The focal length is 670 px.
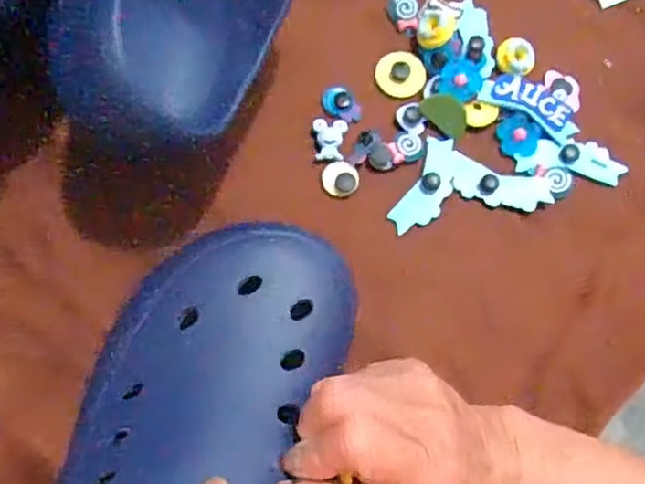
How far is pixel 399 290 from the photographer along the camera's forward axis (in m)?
0.371

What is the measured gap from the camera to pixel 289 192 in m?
0.388

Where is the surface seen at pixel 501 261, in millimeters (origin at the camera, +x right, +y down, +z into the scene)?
(100, 11, 379)

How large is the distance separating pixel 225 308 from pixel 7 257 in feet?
0.466

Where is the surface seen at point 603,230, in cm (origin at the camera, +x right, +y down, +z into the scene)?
(16.2, -0.7, 39.0)

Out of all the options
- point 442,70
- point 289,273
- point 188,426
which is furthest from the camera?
point 442,70

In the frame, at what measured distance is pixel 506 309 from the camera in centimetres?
37.2

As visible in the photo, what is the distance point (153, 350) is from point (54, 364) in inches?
3.44

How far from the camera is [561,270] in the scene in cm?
37.7

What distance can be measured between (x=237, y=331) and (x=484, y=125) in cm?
19.6

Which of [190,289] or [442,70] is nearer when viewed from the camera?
[190,289]

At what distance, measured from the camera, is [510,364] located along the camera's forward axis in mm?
361

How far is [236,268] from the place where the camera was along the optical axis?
31.5cm

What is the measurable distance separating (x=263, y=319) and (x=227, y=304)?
1.8 centimetres

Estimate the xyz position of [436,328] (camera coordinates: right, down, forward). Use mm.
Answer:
(62, 47, 367)

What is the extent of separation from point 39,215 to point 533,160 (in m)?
0.280

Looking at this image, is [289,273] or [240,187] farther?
[240,187]

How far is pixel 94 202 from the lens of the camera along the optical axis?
1.215 ft

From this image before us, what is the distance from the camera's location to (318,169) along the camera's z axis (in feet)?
1.279

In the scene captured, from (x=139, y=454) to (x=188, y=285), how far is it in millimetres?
77

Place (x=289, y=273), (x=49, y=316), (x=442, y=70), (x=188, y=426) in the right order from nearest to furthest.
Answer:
(x=188, y=426), (x=289, y=273), (x=49, y=316), (x=442, y=70)

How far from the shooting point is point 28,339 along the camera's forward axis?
0.357m

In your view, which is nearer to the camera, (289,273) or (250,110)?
(289,273)
